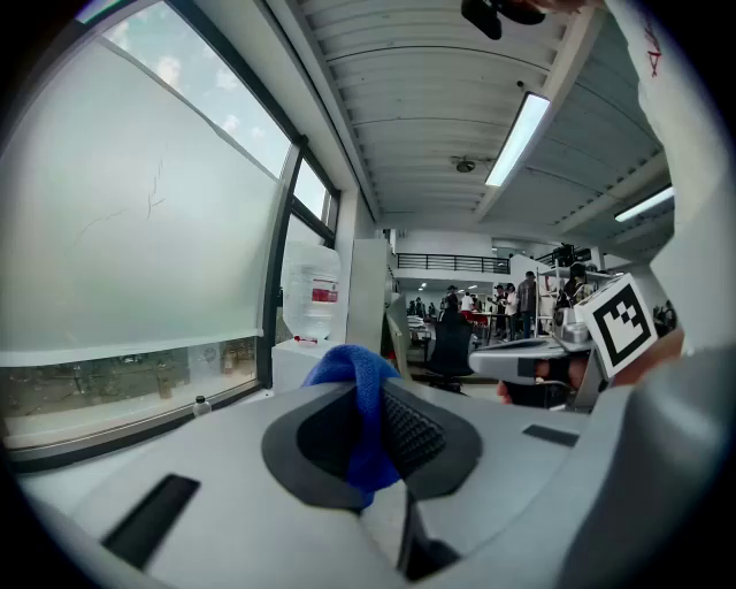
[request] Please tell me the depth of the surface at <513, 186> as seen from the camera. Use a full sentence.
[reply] From the lens, the surface at <513, 186> is about 187.2 centimetres away.
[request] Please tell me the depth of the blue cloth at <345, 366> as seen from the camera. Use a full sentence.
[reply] From the lens, the blue cloth at <345, 366> is about 10.4 centimetres away.
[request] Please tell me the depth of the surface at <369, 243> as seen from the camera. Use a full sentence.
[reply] From the lens, the surface at <369, 243> is about 192.8 centimetres away.
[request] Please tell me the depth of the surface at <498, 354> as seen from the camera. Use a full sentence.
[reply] From the lens, the surface at <498, 354> is about 15.7 centimetres away.
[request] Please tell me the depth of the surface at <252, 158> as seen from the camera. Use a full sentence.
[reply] From the lens, the surface at <252, 158> is about 86.1 centimetres away.
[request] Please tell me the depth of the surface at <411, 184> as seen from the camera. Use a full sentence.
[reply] From the lens, the surface at <411, 184> is about 227.3 centimetres away.
